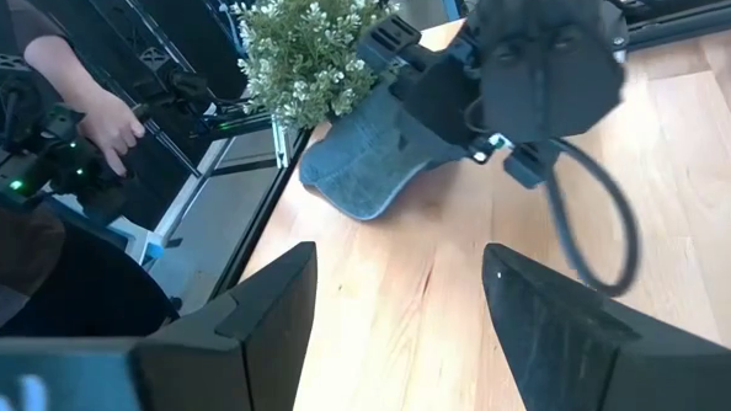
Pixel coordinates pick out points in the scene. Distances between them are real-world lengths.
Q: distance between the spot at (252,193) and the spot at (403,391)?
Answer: A string stretched from the spot at (252,193) to the spot at (403,391) would measure 82.1 inches.
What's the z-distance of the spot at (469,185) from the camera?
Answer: The depth at the spot at (469,185) is 16.0 inches.
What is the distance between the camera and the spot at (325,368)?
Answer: The depth of the spot at (325,368) is 13.3 inches.
